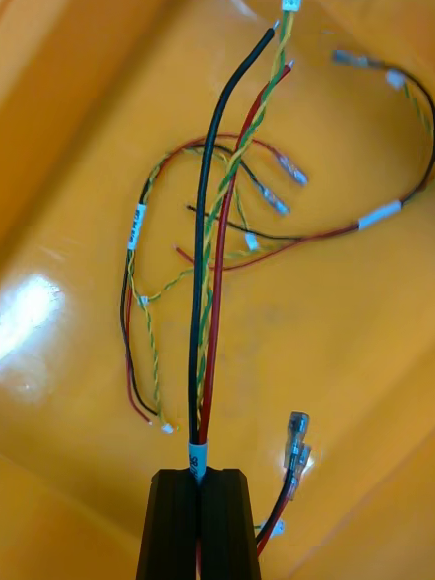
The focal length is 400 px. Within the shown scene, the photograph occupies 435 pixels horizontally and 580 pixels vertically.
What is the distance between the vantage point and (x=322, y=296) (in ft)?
0.718

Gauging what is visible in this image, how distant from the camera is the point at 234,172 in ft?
0.656

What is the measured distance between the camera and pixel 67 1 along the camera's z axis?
0.127 meters

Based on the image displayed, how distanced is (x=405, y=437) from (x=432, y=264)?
106 mm

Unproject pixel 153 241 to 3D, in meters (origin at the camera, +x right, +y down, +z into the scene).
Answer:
(-0.034, -0.025, 0.206)

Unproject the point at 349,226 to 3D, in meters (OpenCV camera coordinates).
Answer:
(0.069, -0.033, 0.209)

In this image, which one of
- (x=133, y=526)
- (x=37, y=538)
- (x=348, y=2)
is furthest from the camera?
(x=133, y=526)

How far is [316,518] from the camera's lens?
25.2 cm

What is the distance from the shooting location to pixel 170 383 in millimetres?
225

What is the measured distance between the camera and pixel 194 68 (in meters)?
0.191

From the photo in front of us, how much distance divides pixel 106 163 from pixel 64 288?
70mm

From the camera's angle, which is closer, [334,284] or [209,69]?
[209,69]

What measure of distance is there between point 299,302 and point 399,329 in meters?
0.060

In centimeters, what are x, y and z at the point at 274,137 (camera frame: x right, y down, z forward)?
(2.9, -7.7, 19.9)

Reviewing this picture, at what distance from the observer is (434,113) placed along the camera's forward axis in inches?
7.83

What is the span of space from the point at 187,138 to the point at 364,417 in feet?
0.615

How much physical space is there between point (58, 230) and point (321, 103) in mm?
148

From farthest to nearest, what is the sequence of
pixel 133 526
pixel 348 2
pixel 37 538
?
pixel 133 526, pixel 37 538, pixel 348 2

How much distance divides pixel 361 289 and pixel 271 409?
8.6 centimetres

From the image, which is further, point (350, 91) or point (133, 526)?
point (133, 526)

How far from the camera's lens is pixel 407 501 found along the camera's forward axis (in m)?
0.230

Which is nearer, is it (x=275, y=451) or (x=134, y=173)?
(x=134, y=173)

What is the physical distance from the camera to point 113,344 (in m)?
0.218
